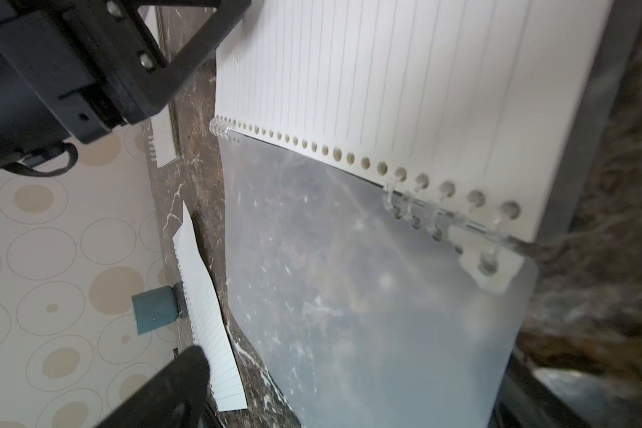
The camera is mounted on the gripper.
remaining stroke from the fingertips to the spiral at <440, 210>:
27mm.
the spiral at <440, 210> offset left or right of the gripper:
36mm right.
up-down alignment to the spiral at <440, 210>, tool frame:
39mm up.
